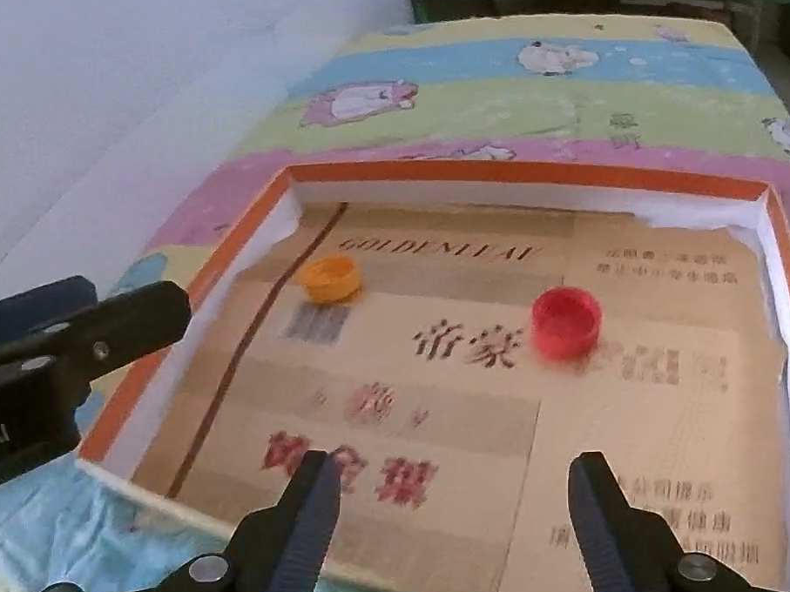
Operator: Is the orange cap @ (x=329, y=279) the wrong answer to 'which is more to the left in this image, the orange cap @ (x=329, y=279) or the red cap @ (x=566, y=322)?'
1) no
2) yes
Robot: 1
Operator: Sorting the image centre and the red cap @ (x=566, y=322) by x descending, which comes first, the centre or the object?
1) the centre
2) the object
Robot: 2
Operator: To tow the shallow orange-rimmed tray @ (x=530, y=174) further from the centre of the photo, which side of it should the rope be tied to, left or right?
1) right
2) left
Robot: 1
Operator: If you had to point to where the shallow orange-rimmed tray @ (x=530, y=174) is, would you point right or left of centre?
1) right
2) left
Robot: 1
